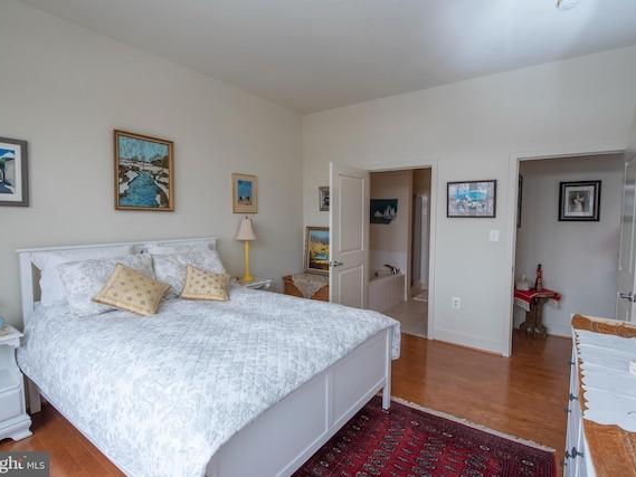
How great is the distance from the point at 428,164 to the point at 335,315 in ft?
7.34

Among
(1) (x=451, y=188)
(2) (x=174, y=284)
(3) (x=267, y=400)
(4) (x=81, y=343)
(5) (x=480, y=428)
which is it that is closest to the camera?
(3) (x=267, y=400)

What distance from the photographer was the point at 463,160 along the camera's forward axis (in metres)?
3.40

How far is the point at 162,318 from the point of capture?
2097 millimetres

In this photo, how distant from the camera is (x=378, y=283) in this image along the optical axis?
184 inches

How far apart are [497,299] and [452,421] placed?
1533 mm

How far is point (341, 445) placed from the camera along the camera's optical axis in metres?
2.02

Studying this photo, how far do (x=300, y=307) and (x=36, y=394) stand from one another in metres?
1.89

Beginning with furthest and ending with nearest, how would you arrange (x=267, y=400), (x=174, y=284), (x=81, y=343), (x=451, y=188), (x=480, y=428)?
1. (x=451, y=188)
2. (x=174, y=284)
3. (x=480, y=428)
4. (x=81, y=343)
5. (x=267, y=400)

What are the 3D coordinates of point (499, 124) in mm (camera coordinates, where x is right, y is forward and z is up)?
(1759, 3172, 1105)

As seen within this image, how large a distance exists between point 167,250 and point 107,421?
5.39ft

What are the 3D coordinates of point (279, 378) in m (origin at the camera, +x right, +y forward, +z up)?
(-0.16, 1.42, -0.59)

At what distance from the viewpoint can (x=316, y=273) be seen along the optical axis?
175 inches

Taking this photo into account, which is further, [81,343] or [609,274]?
[609,274]

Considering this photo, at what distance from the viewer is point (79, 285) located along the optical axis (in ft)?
7.20

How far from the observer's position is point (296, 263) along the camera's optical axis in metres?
4.56

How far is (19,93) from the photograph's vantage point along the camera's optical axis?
2281 millimetres

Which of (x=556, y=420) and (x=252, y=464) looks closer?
(x=252, y=464)

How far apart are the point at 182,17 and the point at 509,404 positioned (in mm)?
3632

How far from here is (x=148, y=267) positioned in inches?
103

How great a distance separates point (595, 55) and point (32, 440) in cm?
494

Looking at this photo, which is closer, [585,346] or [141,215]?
[585,346]

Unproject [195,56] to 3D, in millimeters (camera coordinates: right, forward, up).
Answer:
(-1068, 2955, 1591)
